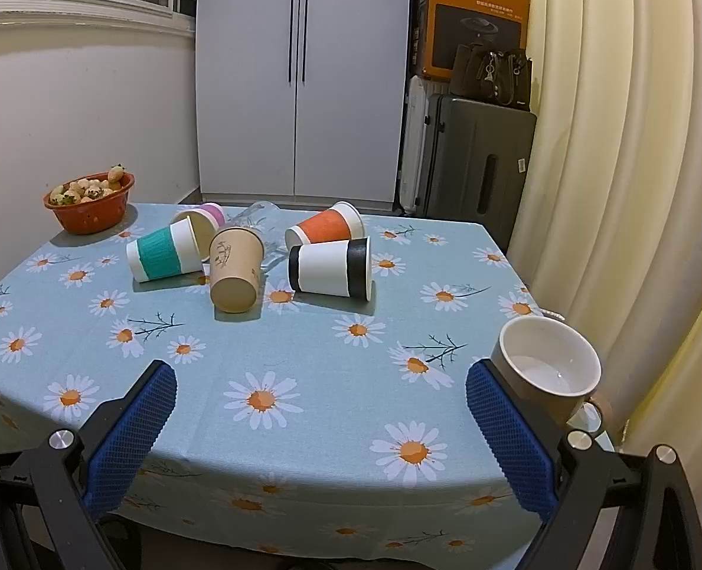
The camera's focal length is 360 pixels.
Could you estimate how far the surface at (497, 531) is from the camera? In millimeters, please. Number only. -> 294
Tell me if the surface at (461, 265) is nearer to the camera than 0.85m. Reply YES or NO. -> YES
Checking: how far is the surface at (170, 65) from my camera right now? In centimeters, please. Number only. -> 122.7
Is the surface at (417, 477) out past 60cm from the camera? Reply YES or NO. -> NO
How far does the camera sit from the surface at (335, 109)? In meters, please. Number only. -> 1.551
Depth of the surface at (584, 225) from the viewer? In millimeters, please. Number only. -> 922
